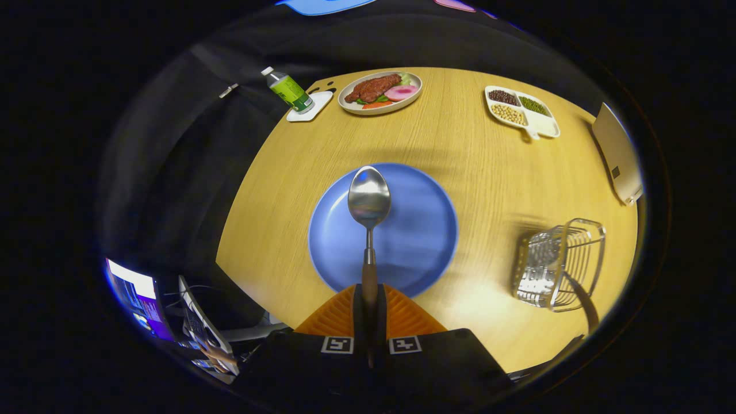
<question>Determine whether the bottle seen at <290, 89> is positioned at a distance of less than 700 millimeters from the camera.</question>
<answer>Yep.</answer>
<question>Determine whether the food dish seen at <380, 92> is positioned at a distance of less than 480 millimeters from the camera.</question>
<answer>Yep.</answer>
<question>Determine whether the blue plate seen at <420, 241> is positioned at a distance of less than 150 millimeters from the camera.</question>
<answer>Nope.</answer>
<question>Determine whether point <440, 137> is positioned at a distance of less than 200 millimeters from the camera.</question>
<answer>Nope.</answer>
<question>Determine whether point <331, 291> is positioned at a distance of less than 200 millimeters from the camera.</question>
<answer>Nope.</answer>
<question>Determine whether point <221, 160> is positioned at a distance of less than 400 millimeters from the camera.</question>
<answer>Nope.</answer>
